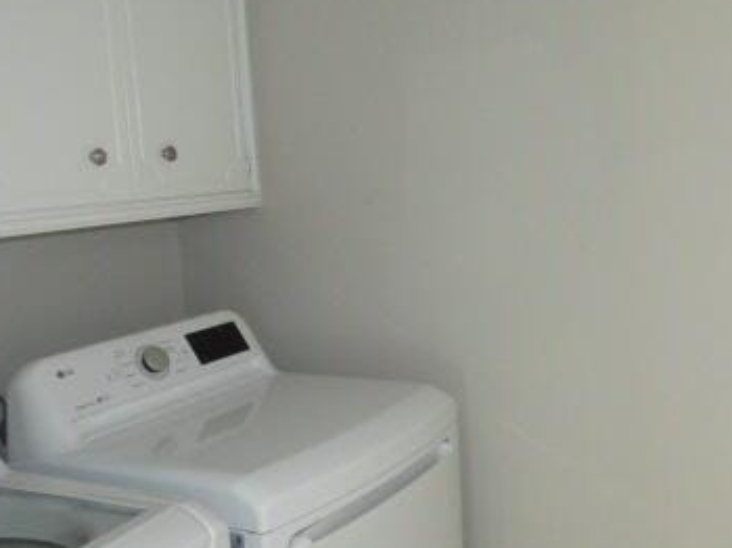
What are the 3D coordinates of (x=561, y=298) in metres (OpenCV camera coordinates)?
(0.43, 0.05, 2.05)

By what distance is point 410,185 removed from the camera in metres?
2.22

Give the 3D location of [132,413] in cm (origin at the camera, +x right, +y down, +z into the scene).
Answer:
(-48, 29, 201)

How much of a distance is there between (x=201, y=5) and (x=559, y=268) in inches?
40.0

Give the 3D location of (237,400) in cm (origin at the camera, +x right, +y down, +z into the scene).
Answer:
(-28, 28, 213)

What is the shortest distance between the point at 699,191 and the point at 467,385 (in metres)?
0.71

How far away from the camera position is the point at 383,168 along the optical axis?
2257 mm

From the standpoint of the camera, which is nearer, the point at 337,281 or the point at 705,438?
the point at 705,438

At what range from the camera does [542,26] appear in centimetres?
199

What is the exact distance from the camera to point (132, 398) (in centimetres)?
203

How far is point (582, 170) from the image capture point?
6.50ft

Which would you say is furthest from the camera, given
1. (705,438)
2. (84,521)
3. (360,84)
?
(360,84)

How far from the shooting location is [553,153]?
2013 mm

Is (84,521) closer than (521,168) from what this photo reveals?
Yes

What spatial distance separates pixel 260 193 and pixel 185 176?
299 mm

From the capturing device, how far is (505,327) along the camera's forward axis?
213 centimetres

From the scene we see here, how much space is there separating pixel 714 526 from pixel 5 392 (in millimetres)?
1562

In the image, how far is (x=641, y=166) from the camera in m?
1.91

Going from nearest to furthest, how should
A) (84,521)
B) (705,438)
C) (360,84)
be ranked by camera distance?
1. (84,521)
2. (705,438)
3. (360,84)

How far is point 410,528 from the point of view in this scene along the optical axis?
6.14ft

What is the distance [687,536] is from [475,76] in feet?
3.65

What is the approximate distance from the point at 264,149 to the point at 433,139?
1.63 feet

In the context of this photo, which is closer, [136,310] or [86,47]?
[86,47]
